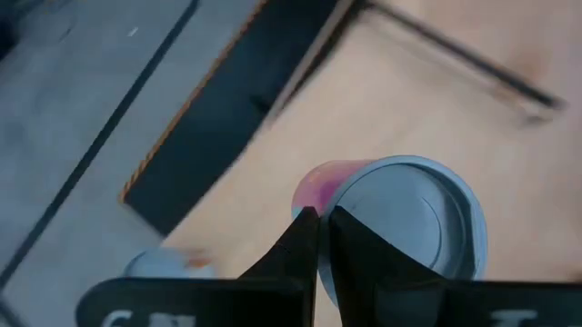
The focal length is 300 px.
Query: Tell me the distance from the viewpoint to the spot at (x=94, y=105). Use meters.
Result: 1.648 m.
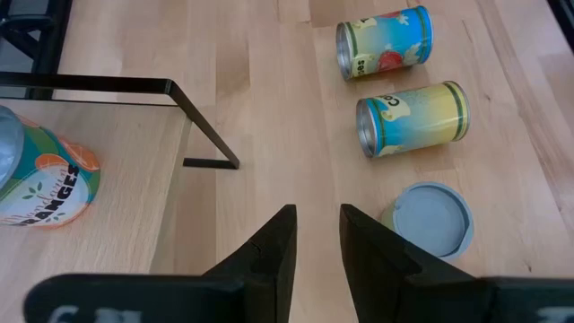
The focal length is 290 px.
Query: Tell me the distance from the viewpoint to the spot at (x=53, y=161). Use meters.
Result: 0.168 m.
